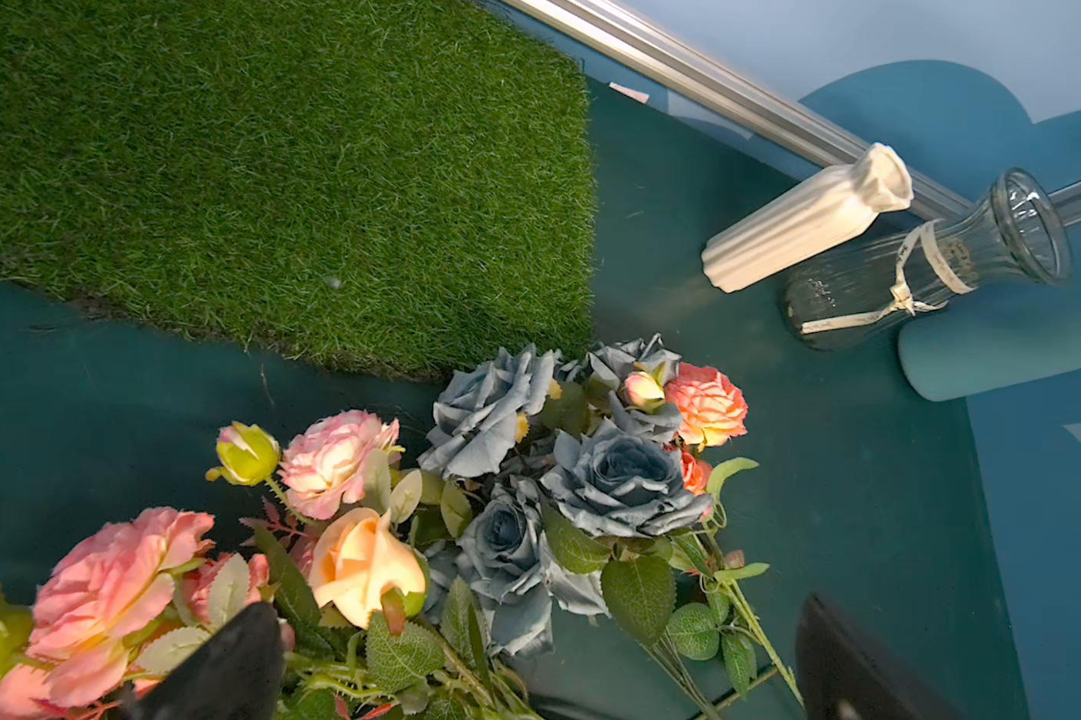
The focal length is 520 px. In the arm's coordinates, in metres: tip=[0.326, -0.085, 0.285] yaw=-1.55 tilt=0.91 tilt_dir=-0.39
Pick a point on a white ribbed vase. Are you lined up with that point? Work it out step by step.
White ribbed vase: at (833, 206)
Where the gripper would land if lowered vertically: (361, 548)
Offset right in the image ≈ 0.329 m
Offset up in the image ≈ 0.226 m
Image right, in the arm's axes = (cos(yaw), sin(yaw)) = (cos(-1.55), sin(-1.55)) = (0.021, -1.000)
Image up, in the arm's axes = (-sin(yaw), cos(yaw)) = (1.000, 0.021)
Move = offset right × image right + offset up × image up = 0.329 × (0.021, -1.000) + 0.226 × (1.000, 0.021) = (0.233, -0.324) m
New position = tip + move = (0.326, -0.085) + (0.233, -0.324) = (0.559, -0.409) m
Distance to move = √(0.233² + (-0.324)²) = 0.399 m
Lined up (within 0.02 m)? 0.399 ≥ 0.02, so no
